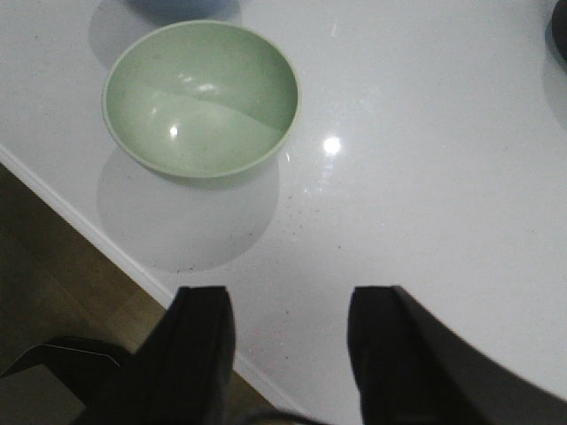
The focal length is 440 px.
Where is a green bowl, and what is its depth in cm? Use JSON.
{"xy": [201, 95], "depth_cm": 34.9}
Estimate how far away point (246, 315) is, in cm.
29.6
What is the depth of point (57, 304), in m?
0.965
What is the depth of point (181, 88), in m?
0.343
